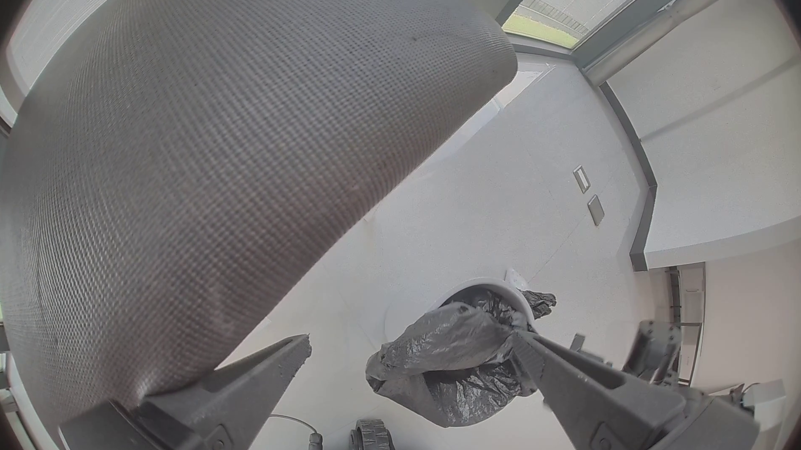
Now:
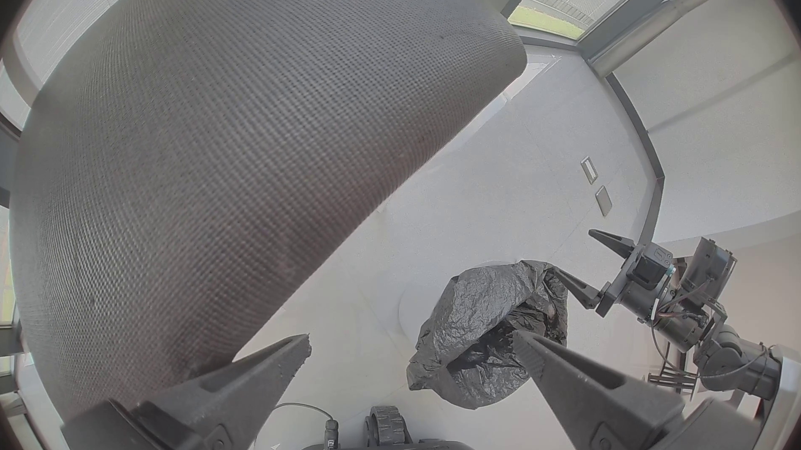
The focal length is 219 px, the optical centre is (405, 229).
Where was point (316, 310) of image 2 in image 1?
[300, 321]
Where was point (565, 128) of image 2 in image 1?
[558, 137]
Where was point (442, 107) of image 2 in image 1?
[410, 121]
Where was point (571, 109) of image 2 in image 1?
[564, 118]
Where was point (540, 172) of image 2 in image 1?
[532, 181]
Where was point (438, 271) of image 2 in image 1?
[426, 283]
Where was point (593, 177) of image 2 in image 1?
[585, 186]
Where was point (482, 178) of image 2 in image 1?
[473, 187]
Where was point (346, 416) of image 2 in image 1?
[330, 429]
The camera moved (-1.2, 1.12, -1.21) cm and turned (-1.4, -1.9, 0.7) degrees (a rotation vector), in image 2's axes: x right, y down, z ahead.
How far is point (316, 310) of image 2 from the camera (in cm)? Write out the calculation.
Match in image 1: (300, 321)
Lens distortion: too large to triangulate
Depth: about 44.7 cm
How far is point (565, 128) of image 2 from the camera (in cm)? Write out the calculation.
Match in image 1: (558, 137)
Lens distortion: too large to triangulate
Depth: about 82.9 cm
